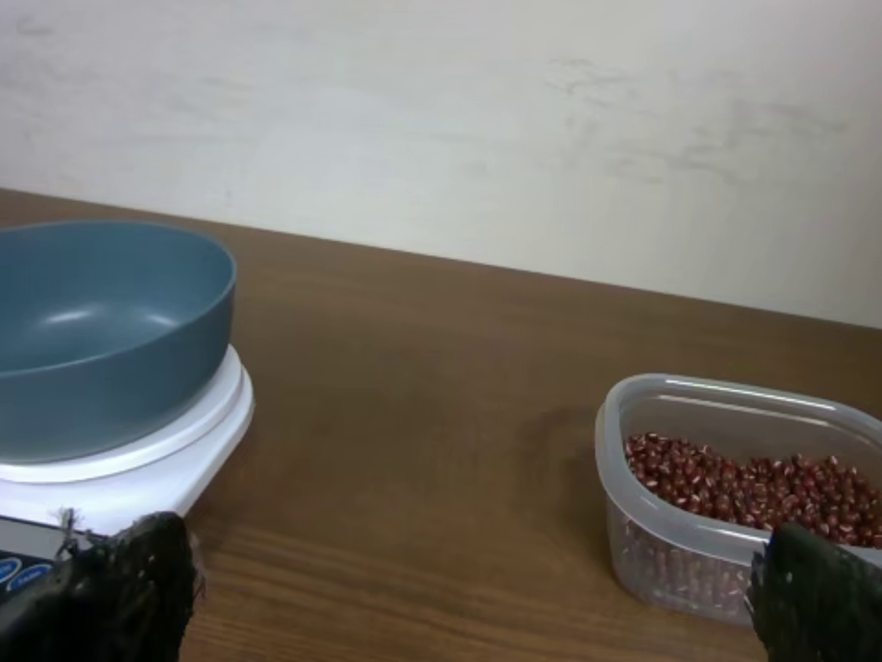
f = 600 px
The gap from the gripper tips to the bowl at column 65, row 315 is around 36.6 cm.
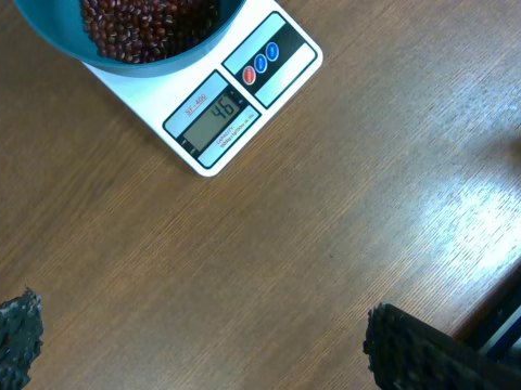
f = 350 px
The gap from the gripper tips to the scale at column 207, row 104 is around 23.4 cm.
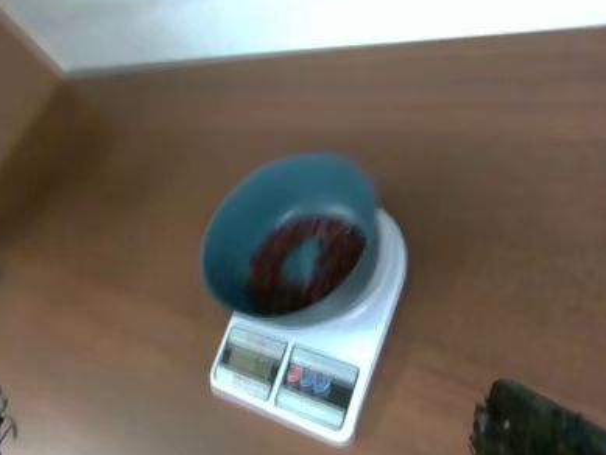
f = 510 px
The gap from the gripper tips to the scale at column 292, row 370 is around 37.9 cm.
